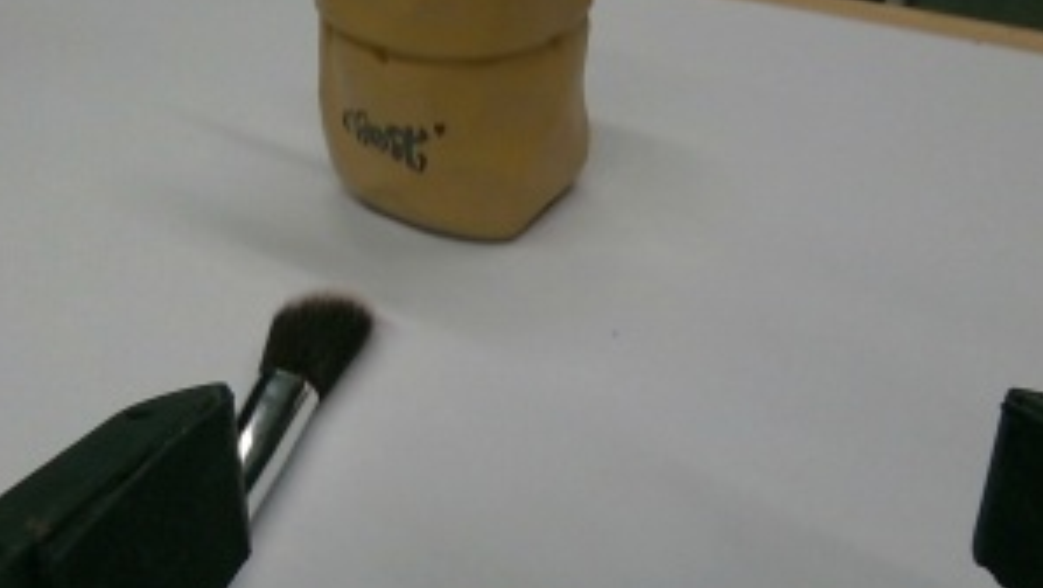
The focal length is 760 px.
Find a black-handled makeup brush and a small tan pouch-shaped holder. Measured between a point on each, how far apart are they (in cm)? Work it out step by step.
Black-handled makeup brush: at (295, 369), depth ≈ 18.3 cm
Small tan pouch-shaped holder: at (453, 99), depth ≈ 20.2 cm
Offset in the image plane ≈ 8.0 cm
Depth offset = 20.2 - 18.3 = 1.9 cm
Total distance = sqrt(offset in the image plane^2 + depth offset^2) = sqrt(8.0^2 + 1.9^2) = 8.2 cm
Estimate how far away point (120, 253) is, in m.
0.24
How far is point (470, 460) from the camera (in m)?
0.18
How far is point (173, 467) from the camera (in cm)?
7.4
